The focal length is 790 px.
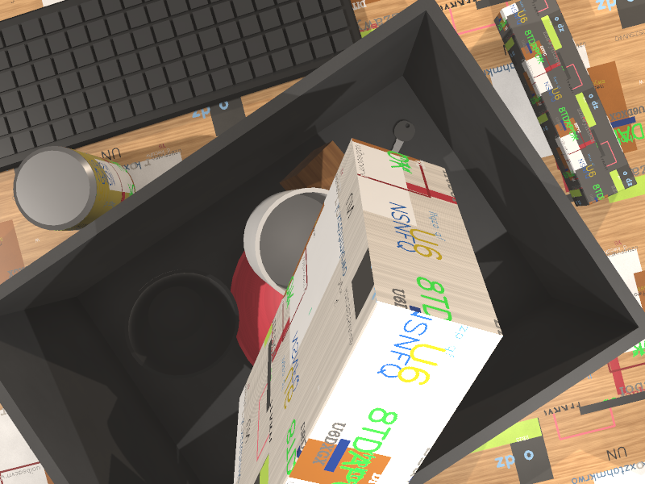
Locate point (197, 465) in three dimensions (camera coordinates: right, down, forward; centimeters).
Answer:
(-11.6, 20.8, 73.4)

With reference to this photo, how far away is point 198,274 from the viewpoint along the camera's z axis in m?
0.66

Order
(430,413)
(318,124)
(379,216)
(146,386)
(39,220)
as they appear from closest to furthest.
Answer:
(430,413) < (379,216) < (39,220) < (318,124) < (146,386)

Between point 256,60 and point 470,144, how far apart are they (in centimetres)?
21.2

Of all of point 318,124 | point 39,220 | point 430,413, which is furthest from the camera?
point 318,124

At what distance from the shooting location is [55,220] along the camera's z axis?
614 millimetres

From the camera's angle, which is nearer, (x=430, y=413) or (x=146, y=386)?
(x=430, y=413)

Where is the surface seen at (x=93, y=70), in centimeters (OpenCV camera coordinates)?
(-20.7, -15.5, 71.7)

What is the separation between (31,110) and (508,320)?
1.558 ft

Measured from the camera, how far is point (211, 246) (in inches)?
28.74

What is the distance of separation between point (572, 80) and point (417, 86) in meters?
0.13

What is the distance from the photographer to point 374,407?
1.222ft

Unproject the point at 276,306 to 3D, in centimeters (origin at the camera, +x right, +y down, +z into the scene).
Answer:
(-4.2, 5.9, 72.3)

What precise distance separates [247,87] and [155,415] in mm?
313

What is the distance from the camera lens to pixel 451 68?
53.7 cm

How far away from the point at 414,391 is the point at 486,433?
163mm

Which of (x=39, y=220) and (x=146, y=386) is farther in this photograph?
(x=146, y=386)

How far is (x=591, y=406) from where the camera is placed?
0.72 m

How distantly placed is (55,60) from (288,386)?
428 millimetres

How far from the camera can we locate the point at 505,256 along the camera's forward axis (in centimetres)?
72.1

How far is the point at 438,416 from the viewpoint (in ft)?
1.24

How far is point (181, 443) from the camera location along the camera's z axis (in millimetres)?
734
